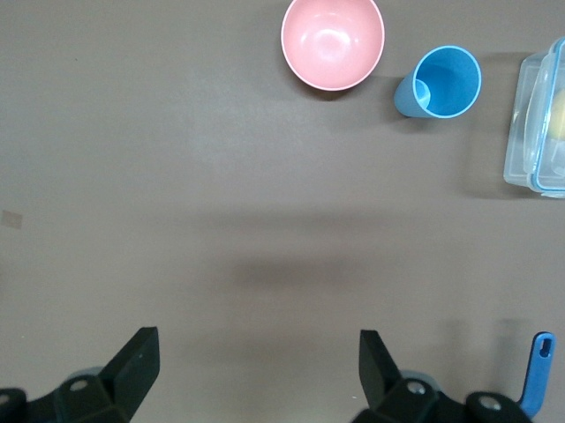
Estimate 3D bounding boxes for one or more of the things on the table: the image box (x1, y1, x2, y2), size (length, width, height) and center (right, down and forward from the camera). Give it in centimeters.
1. blue plastic cup: [395, 46, 482, 119], [8.4, 8.2, 10.3], [19.6, -16.4, 45.6] cm

